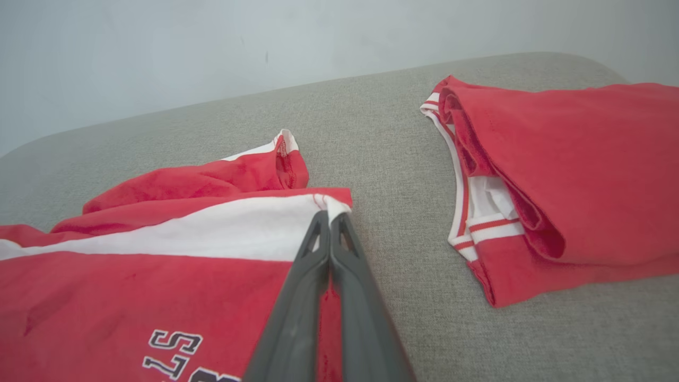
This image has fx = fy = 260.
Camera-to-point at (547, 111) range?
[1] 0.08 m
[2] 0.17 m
[2] 0.17 m
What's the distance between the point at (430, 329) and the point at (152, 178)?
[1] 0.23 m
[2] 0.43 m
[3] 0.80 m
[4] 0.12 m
[1] 0.23 m
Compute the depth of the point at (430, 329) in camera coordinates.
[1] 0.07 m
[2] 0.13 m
[2] 0.13 m
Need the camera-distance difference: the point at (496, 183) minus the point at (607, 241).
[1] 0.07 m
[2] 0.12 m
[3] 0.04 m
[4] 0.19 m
[3] 0.04 m
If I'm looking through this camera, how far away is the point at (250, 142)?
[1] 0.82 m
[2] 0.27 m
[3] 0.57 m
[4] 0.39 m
[2] 0.27 m
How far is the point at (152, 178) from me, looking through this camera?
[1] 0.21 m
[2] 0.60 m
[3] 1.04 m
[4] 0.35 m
[1] 0.21 m
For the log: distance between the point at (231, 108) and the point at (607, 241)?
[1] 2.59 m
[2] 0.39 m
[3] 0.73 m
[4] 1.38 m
[2] 0.39 m
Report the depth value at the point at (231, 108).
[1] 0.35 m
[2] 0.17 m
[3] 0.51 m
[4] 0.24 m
[1] 0.35 m
